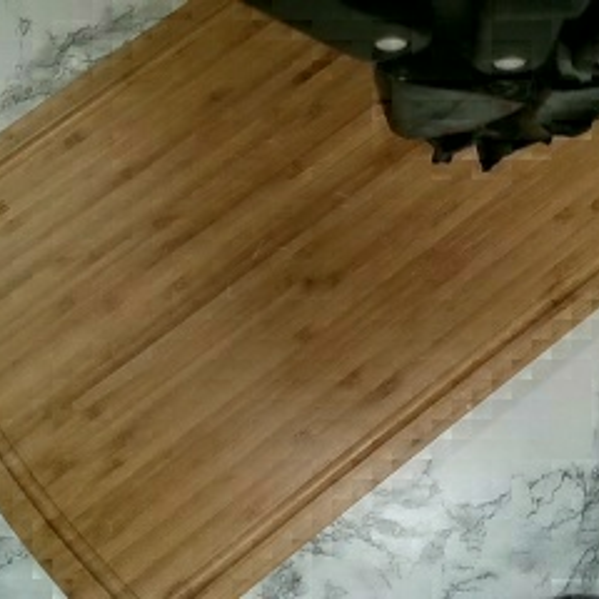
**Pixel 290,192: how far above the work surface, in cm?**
~1.6cm

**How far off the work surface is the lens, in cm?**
~43.3cm

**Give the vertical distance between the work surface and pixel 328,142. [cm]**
~1.7cm

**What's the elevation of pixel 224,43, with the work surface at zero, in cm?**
~1.6cm

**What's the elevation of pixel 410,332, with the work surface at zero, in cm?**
~1.7cm

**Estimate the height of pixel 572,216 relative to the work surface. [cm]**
~1.8cm

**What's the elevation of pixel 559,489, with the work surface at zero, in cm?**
~0.0cm

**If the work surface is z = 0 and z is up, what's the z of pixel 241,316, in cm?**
~1.5cm

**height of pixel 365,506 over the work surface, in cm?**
~0.0cm

